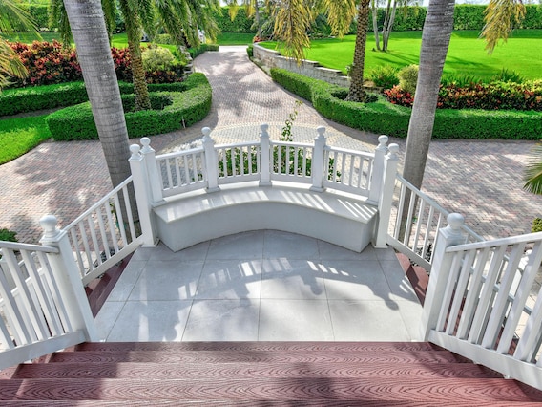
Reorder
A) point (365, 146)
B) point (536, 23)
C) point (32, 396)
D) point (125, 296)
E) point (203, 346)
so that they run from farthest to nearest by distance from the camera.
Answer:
point (536, 23), point (365, 146), point (125, 296), point (203, 346), point (32, 396)

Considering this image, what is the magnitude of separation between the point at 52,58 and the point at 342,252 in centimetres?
1627

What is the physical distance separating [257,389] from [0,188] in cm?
923

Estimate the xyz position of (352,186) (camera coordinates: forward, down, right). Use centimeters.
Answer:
(547, -24, 119)

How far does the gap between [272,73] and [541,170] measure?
16707 mm

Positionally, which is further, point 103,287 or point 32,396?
point 103,287

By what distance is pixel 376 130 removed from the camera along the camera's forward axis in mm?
11970

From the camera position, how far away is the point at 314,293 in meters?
4.42

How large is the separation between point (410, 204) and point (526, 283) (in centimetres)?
262

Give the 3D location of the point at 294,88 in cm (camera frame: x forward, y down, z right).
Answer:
(1660, -511, 104)

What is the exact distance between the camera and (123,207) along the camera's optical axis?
233 inches

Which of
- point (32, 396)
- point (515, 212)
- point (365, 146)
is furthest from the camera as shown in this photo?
point (365, 146)

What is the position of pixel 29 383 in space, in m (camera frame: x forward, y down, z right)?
(2.29, 1.10, -1.48)

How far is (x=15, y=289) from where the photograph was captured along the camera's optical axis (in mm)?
2976

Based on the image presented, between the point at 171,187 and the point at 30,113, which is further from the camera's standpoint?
the point at 30,113

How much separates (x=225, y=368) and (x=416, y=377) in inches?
50.9

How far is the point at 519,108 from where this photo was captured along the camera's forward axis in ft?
40.6

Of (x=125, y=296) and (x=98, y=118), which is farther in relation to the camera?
(x=98, y=118)

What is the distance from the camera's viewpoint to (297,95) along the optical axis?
16537mm

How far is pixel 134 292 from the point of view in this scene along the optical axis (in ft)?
14.6

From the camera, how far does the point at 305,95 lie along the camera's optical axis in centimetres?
1573

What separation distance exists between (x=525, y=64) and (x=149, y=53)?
56.3 feet

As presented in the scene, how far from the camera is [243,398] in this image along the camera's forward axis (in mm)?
1995
